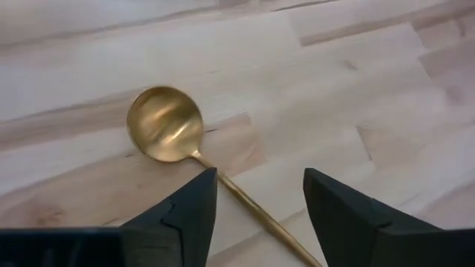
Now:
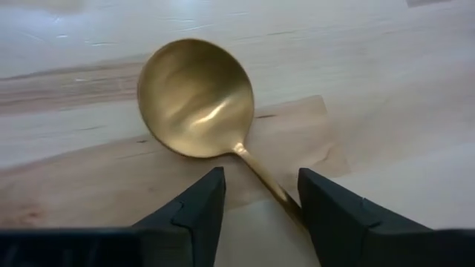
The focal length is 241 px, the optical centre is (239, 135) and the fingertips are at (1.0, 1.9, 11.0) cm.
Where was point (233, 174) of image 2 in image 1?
[193, 170]
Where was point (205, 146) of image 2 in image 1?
[174, 154]
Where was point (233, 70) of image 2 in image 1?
[189, 105]
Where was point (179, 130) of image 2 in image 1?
[155, 147]
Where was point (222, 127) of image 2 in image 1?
[184, 141]
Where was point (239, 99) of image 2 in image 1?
[194, 122]
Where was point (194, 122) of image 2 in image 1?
[167, 139]
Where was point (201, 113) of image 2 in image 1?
[171, 133]
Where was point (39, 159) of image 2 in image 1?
[55, 175]
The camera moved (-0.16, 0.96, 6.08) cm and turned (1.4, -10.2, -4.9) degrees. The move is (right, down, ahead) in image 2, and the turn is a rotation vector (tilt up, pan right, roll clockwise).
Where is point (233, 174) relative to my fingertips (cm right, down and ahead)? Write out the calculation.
Same point in image 1: (193, 170)
Lens distortion: small
Without the rotation = (193, 170) rotated by (-1.4, 10.2, 4.9) degrees = (233, 173)
Shift in y = 173 - 174 = -1 px, too small to triangulate
Depth by eye ≈ 10.9 cm
Right of the camera = (x - centre x) * depth / focal length = (233 - 239) * 10.9 / 241 = -0.3 cm
Down from the camera = (y - centre y) * depth / focal length = (174 - 135) * 10.9 / 241 = 1.8 cm
From the fingertips = (right, down, depth) - fingertips = (-0.3, 1.8, 10.9) - (1.0, 1.9, 11.0) = (-1.3, -0.1, -0.1) cm
Would the fingertips close on that exact spot? yes
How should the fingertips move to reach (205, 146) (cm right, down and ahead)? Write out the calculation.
Same point in image 1: (174, 154)
Lens distortion: small, but the point shifts too little to triangulate reliably
Depth by eye ≈ 10.3 cm
Right of the camera = (x - centre x) * depth / focal length = (205 - 239) * 10.3 / 241 = -1.5 cm
Down from the camera = (y - centre y) * depth / focal length = (146 - 135) * 10.3 / 241 = 0.5 cm
From the fingertips = (right, down, depth) - fingertips = (-1.5, 0.5, 10.3) - (1.0, 1.9, 11.0) = (-2.5, -1.4, -0.7) cm
Would the fingertips close on that exact spot? maybe
